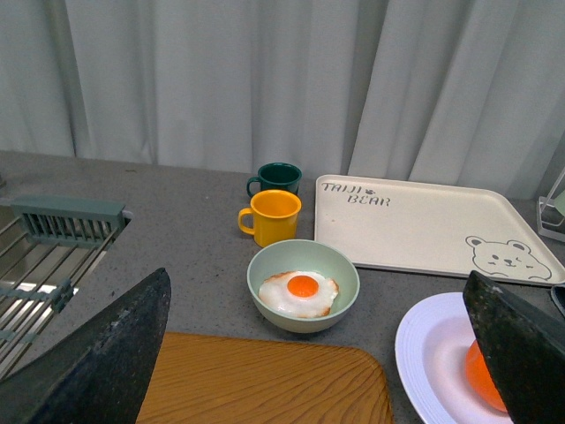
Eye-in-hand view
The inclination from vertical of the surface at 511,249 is 89°.
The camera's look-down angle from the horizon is 33°.
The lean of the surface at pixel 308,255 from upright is 24°.
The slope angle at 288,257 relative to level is 67°.
